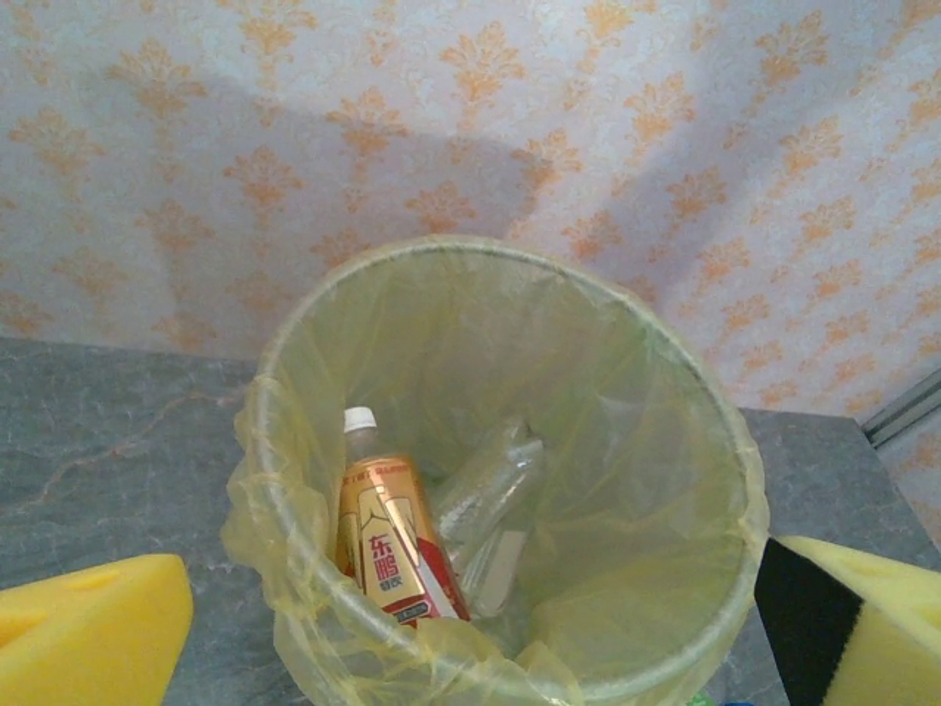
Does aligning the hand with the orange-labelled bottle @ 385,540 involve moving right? nope
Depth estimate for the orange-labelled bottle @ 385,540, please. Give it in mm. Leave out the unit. 354
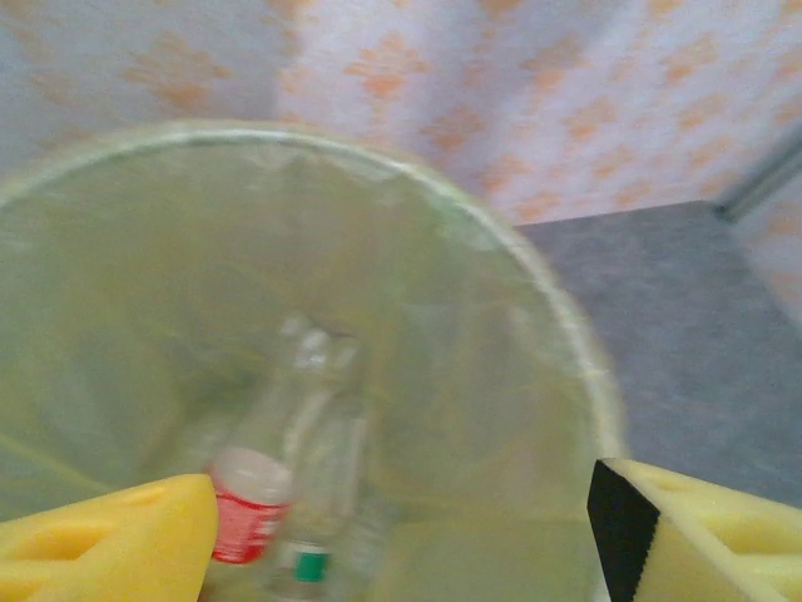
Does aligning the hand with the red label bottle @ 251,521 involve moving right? nope
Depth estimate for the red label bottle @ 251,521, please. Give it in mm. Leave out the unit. 331
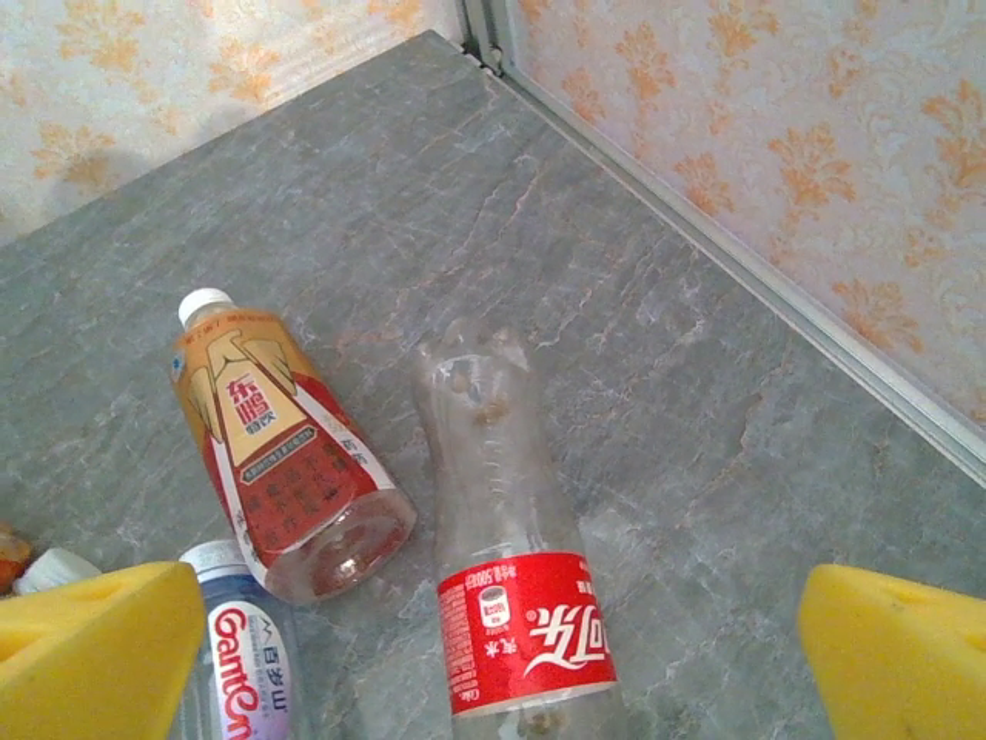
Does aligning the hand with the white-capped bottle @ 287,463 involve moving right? nope
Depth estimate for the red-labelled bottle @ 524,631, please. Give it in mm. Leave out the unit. 205
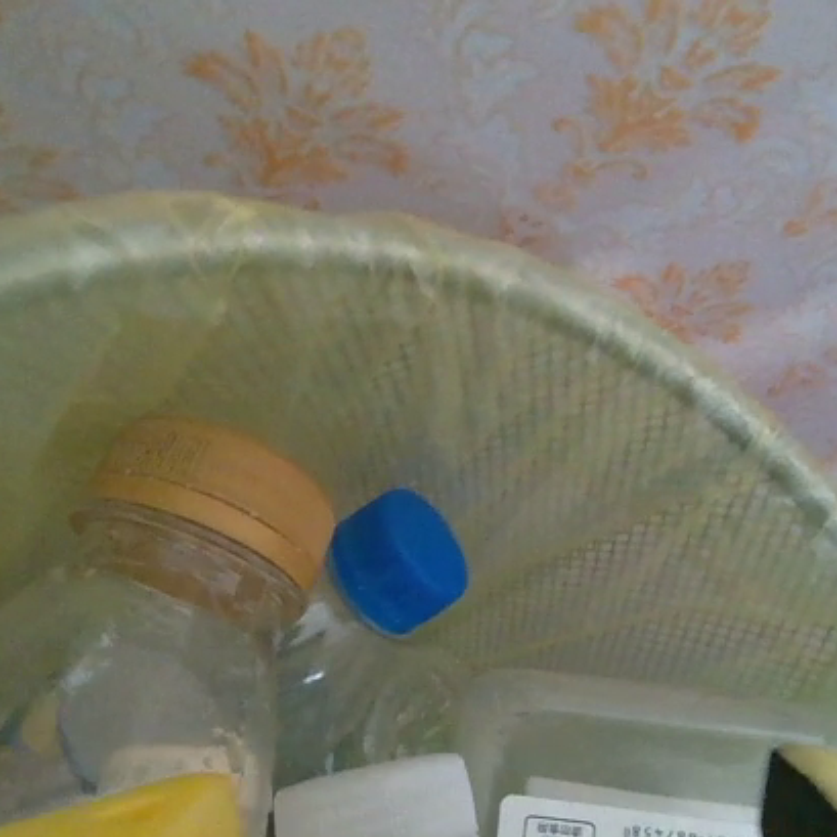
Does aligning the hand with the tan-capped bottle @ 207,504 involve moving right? nope
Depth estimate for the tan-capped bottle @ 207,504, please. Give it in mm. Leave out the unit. 130
